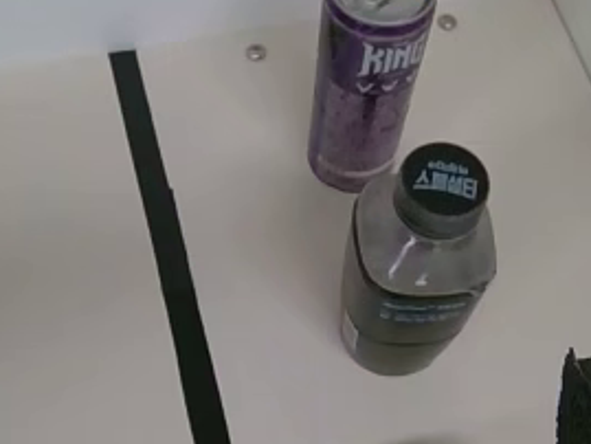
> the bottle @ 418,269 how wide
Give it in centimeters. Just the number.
7.0
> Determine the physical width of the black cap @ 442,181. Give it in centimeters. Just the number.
3.7
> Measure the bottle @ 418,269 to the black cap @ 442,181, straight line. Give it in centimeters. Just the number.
4.4
